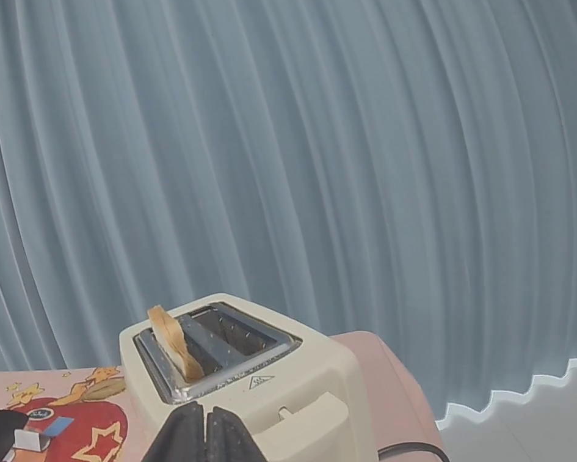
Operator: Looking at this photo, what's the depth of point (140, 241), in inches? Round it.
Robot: About 39 in
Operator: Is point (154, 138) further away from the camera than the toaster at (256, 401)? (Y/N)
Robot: Y
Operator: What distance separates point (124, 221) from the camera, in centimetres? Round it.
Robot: About 97 cm
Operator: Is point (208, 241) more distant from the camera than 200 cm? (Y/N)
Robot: N
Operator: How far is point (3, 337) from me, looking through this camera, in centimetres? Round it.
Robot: About 105 cm
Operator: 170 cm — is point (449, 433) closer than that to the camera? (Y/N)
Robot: Y
